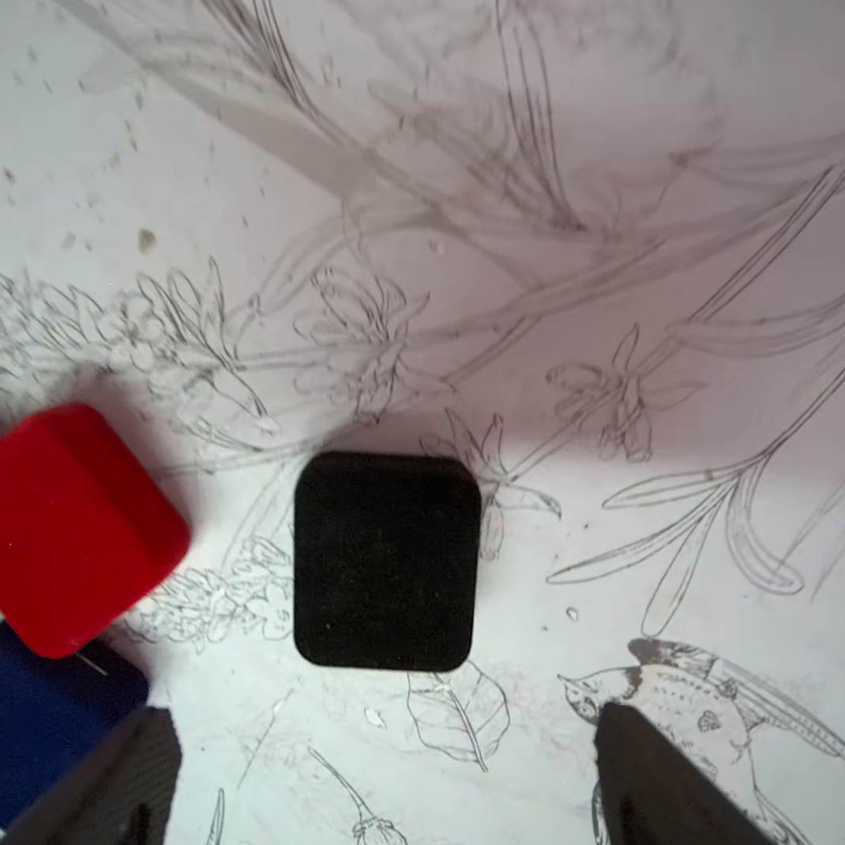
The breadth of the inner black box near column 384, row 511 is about 5.2 cm.
